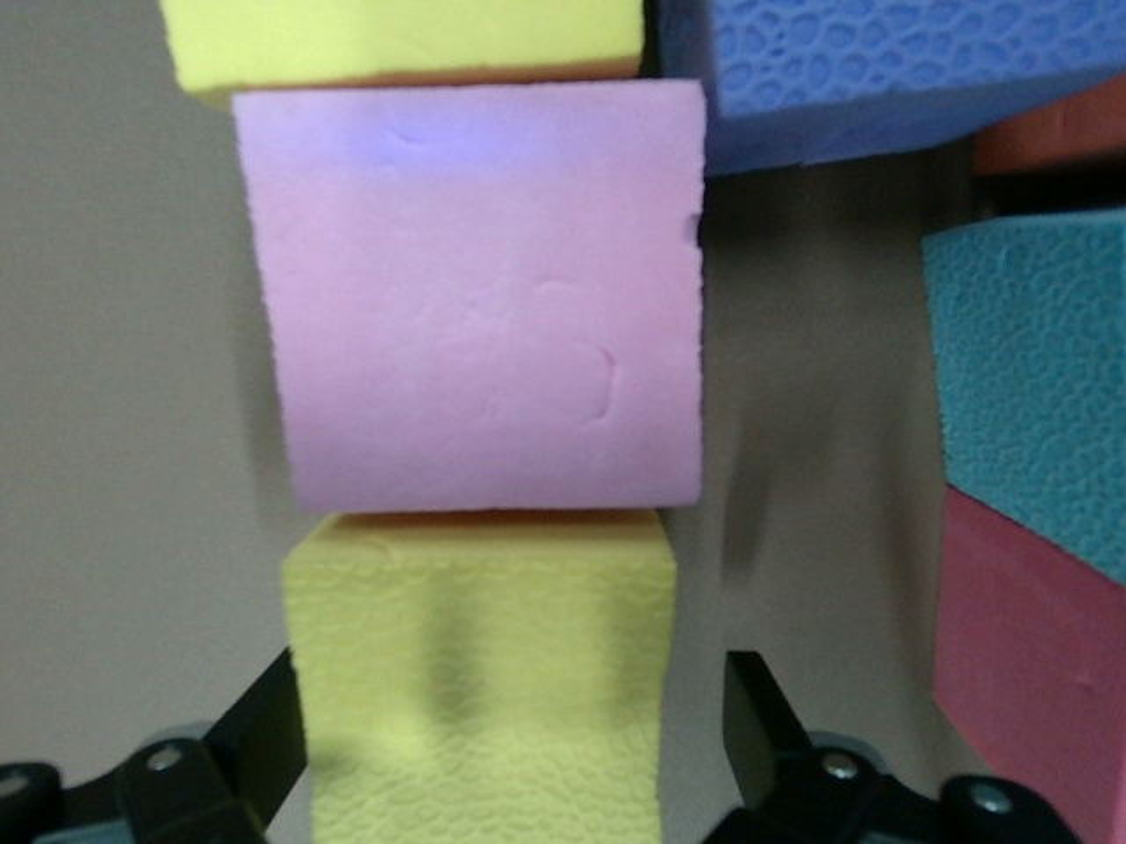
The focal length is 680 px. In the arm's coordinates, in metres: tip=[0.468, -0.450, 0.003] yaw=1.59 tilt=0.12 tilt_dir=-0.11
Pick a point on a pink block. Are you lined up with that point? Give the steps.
Pink block: at (475, 299)
Spot straight below the gripper: (528, 662)
Gap right in the picture ≈ 0.000 m
Gap up in the picture ≈ 0.093 m
Picture right, in the arm's axes = (cos(yaw), sin(yaw)) = (cos(1.59), sin(1.59)) = (-0.019, 1.000)
Picture up, in the arm's axes = (-sin(yaw), cos(yaw)) = (-1.000, -0.019)
Move = gap right × picture right + gap up × picture up = 0.000 × (-0.019, 1.000) + 0.093 × (-1.000, -0.019) = (-0.093, -0.002) m
New position = tip + move = (0.468, -0.450) + (-0.093, -0.002) = (0.375, -0.452) m
Length of the move = √((-0.093)² + (-0.002)²) = 0.093 m
Lined up (within 0.02 m)? 0.093 ≥ 0.02, so no
